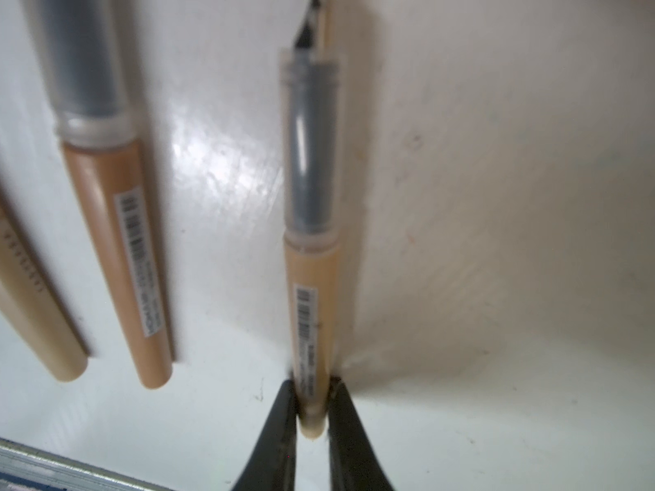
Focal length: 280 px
Input: Tell me the distance from the camera to the surface at (183, 182). Roughly is fine. Say it as you would aloud.
Output: fifty-seven millimetres
Input: What is the distance between the camera and the surface at (31, 205)? Roughly is fine. Say it as you would aloud.
Output: sixty-two millimetres
Input: Can you measure the surface at (310, 333) to the surface at (445, 396)? Roughly is fine. Say it as you would aloud.
Output: fifty-five millimetres
Input: What depth would a depth sensor at the camera report for the surface at (411, 453)? Roughly is fine. Say it as you would aloud.
Output: one hundred twenty millimetres
Input: Please determine whether the surface at (445, 396) is closer to the camera than the surface at (143, 234).
Output: no
Input: Checking: how far is the surface at (20, 222) from my camera right now? Roughly is fine. Say it as you would aloud.
Output: sixty-six millimetres
